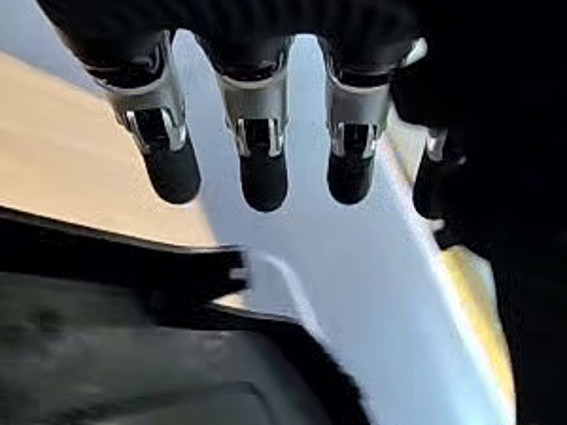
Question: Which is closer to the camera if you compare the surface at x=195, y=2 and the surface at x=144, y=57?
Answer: surface at x=195, y=2

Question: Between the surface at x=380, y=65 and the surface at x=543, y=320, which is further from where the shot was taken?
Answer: surface at x=380, y=65

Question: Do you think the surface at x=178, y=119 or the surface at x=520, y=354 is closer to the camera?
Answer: surface at x=520, y=354

